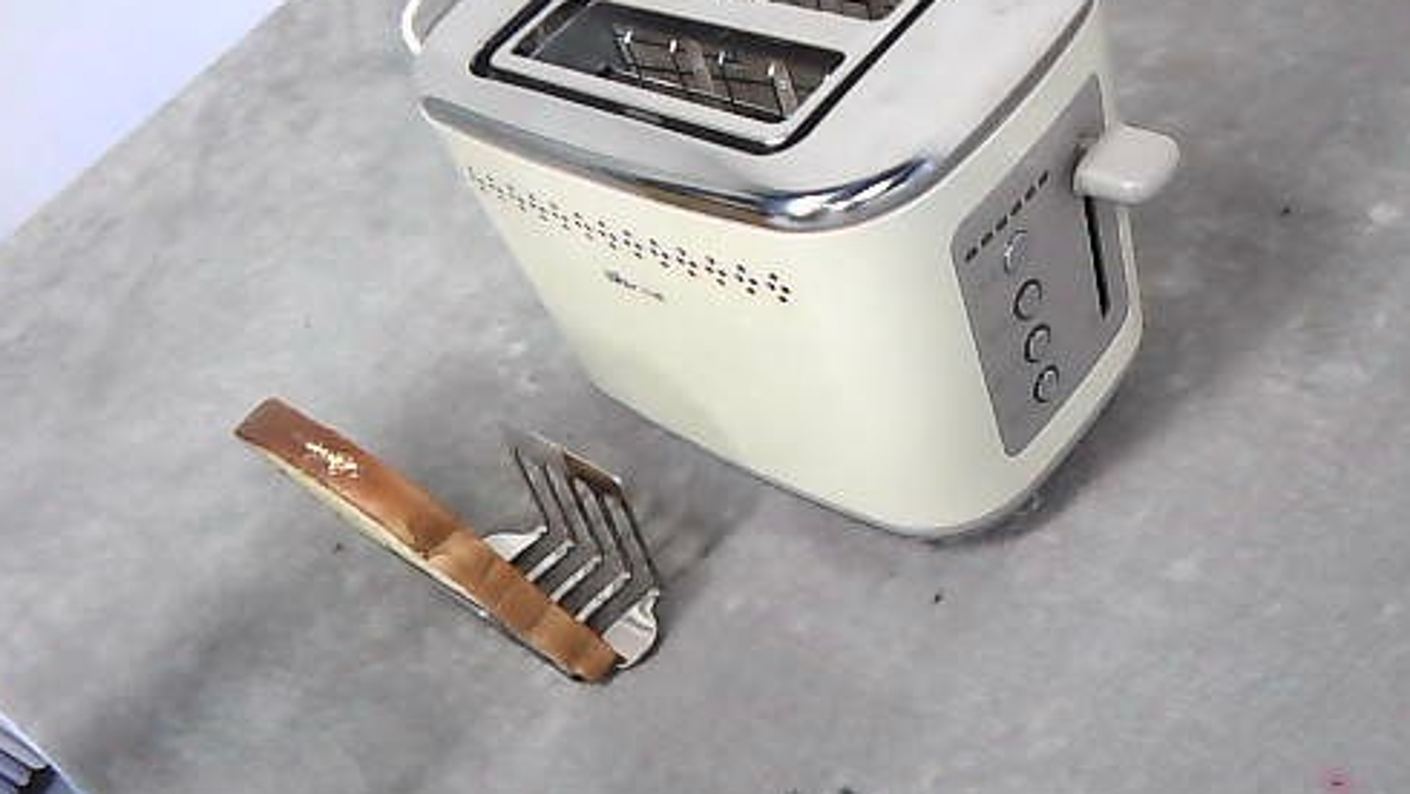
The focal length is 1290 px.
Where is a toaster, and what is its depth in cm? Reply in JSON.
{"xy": [798, 266], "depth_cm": 39.3}
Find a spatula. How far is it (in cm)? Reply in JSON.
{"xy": [582, 568], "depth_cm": 55.8}
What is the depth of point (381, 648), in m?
0.569
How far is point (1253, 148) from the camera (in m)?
0.590
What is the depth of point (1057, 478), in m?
0.516
